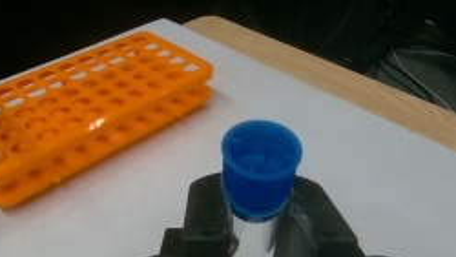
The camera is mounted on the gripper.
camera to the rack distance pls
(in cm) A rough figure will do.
36
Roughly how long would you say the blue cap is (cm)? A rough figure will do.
2
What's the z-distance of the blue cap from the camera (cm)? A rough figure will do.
8
